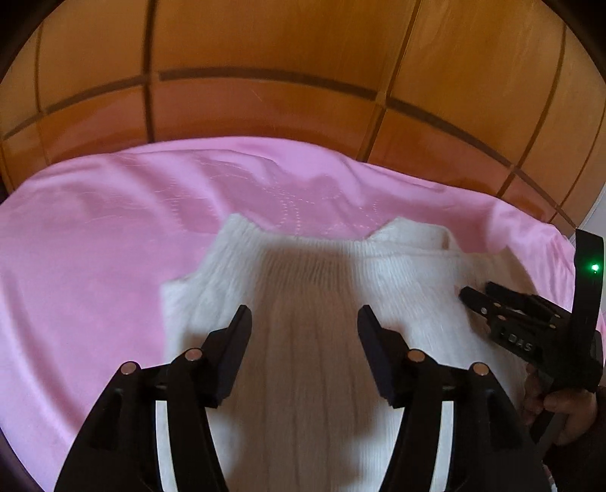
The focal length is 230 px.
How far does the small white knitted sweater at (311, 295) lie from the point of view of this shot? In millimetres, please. 172
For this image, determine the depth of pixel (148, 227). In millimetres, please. 198
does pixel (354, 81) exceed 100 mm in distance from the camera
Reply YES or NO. YES
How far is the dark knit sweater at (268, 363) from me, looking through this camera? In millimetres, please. not in this picture
